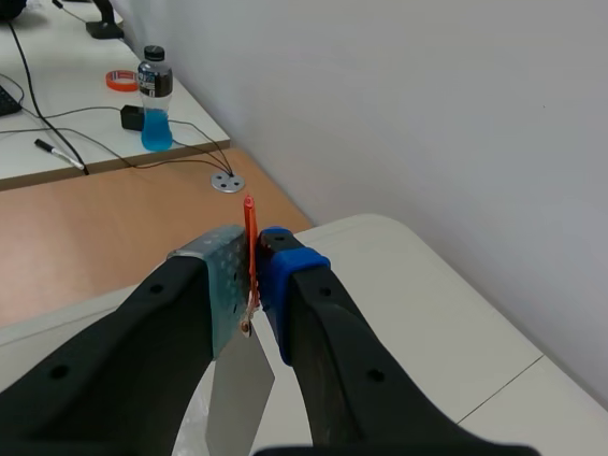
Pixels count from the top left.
### Could you check if the spot at pixel [105, 93] is closer to the camera than 20 inches? (Y/N)
N

### Which one is deeper in the image, the spot at pixel [100, 237] or the spot at pixel [596, 209]? Reply in plain English.
The spot at pixel [100, 237] is further away.

### Given the spot at pixel [22, 152] and the spot at pixel [112, 1], return the one closer to the camera. Reply in plain English.
Closer: the spot at pixel [22, 152]

### From the spot at pixel [596, 209], how far is the spot at pixel [545, 219]? Reply in plain English.
Best guess: 2.3 inches.

